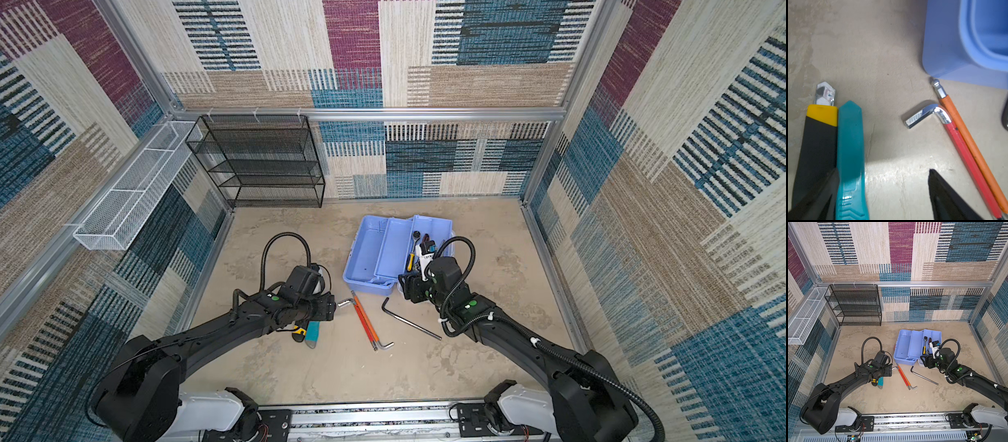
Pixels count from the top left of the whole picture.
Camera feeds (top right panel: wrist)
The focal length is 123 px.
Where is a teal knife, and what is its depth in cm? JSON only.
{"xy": [850, 142], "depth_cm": 12.4}
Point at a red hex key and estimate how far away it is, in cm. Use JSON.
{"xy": [964, 152], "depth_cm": 14.3}
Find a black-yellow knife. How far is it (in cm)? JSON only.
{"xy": [819, 142], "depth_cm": 11.9}
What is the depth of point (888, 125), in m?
0.142
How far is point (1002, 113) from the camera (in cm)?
16.2
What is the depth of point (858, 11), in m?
0.139
